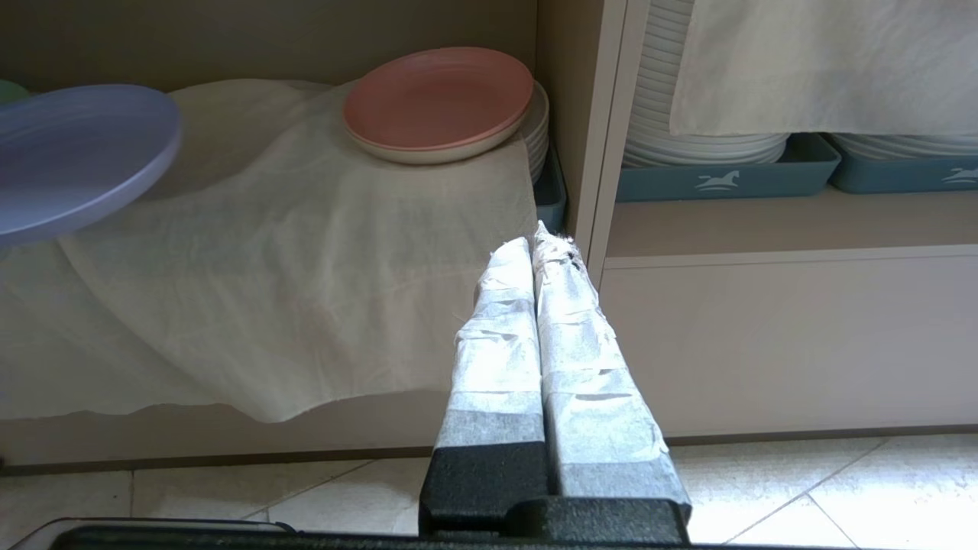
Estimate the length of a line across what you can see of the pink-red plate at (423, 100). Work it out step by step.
Physical size ~ 19.1 cm
Edges: (344, 111), (532, 87)
Size in pixels = sqrt((532 - 344)**2 + (111 - 87)**2) = 190 px
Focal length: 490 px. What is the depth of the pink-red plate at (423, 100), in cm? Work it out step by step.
Depth = focal length * physical size / size in pixels = 490 * 19.1 / 190 = 49.3 cm
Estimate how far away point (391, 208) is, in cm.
44.5
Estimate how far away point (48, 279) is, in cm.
44.8
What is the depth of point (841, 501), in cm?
66.2
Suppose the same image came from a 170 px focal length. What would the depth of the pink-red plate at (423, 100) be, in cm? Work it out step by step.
Depth = focal length * physical size / size in pixels = 170 * 19.1 / 190 = 17.1 cm
